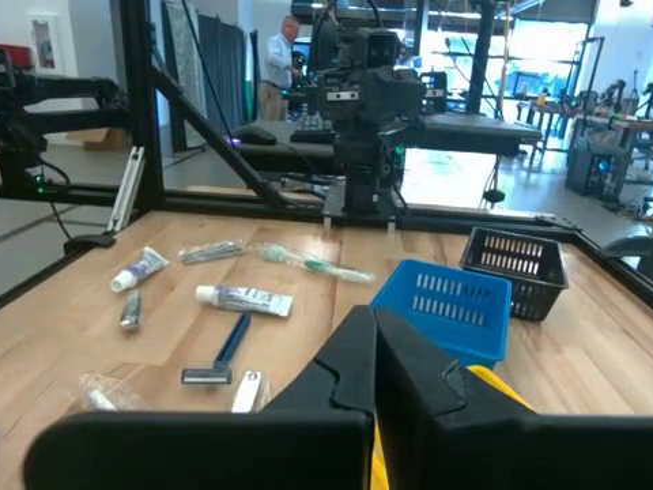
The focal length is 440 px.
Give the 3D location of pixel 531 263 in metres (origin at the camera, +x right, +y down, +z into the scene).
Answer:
(0.279, 0.025, 0.596)

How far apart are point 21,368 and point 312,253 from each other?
36.1cm

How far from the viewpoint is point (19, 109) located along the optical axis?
0.703 meters

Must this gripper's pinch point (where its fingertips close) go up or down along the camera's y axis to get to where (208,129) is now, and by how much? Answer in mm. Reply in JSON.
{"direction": "up", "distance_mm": 204}

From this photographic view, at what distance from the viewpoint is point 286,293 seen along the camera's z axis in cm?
51.3

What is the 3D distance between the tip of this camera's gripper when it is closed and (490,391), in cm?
4.5

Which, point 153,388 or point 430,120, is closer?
point 153,388

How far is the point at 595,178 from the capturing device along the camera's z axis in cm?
429.6

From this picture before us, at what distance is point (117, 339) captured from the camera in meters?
0.407

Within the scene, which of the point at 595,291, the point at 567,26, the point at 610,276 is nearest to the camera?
the point at 595,291

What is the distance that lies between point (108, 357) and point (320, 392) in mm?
377

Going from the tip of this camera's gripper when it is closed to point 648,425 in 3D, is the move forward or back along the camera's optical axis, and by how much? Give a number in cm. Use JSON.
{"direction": "back", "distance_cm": 7.4}

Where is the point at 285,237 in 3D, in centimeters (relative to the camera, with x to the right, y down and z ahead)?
(-6.3, -1.1, 67.9)

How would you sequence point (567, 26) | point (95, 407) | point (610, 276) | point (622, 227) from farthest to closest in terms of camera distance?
point (567, 26) → point (622, 227) → point (610, 276) → point (95, 407)

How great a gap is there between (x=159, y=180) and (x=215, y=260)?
0.252 meters

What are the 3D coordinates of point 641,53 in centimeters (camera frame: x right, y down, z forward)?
(303.7, -184.2, 417.0)

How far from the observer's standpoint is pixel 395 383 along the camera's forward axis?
3.16 inches

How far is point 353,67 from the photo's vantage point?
567 millimetres

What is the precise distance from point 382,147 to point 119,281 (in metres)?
0.428

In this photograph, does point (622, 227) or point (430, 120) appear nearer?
point (430, 120)

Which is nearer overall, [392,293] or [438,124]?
[392,293]

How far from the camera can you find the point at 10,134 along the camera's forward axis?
2.351ft

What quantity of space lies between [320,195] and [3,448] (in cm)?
67.6

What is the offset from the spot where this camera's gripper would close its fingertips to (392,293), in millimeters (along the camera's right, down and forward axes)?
(49, 27, 309)

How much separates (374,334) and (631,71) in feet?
17.684

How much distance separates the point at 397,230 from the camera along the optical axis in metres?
0.739

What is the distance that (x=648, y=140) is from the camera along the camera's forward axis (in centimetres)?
408.7
